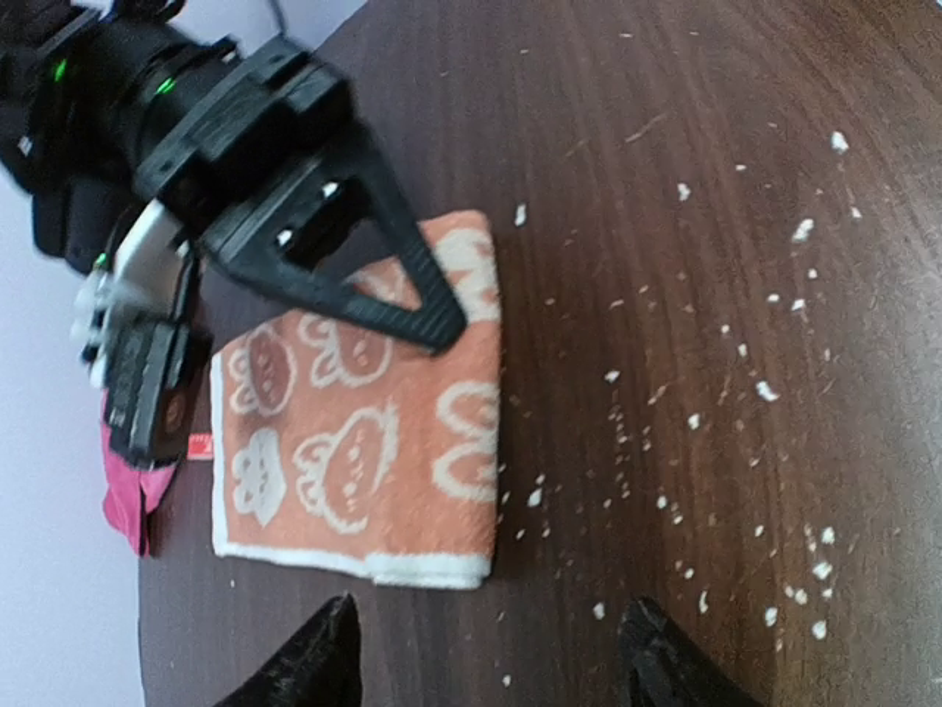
forward distance from the jaw tips along the gripper's axis to the small red tag:
20.8 centimetres
fingertips to the cloth at [355, 467]:
10.9 centimetres
the small red tag side-to-side offset from the fingertips:
Left: 21.4 centimetres
